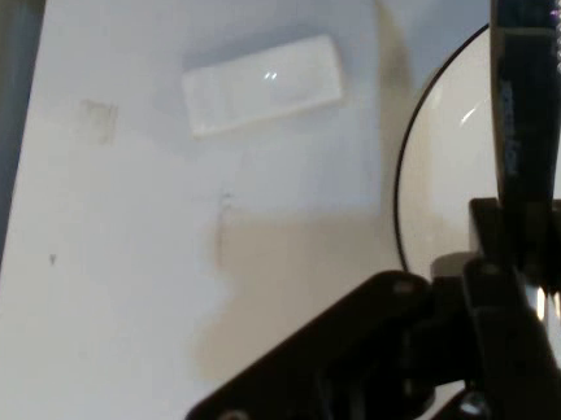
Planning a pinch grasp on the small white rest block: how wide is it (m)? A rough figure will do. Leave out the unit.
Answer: 0.03
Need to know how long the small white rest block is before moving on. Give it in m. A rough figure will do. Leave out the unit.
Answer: 0.07
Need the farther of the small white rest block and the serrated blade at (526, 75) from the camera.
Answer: small white rest block
